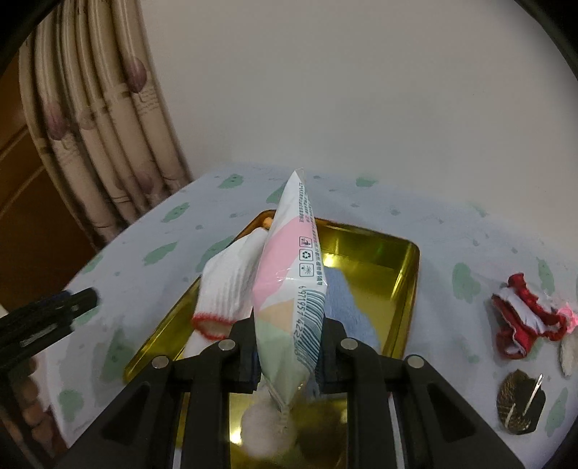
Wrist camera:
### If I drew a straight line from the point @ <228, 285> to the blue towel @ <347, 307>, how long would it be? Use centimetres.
Approx. 9.3cm.

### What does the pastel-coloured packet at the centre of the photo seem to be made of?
It seems to be made of thin, flexible plastic.

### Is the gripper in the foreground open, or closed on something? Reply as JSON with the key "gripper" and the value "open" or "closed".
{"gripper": "closed"}

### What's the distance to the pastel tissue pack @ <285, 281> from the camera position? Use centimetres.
Approx. 8.2cm.

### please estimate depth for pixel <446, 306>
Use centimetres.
Approx. 17.6cm.

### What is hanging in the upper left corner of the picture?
A curtain

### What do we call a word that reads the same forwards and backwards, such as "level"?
A word that reads the same in both directions is called a palindrome.

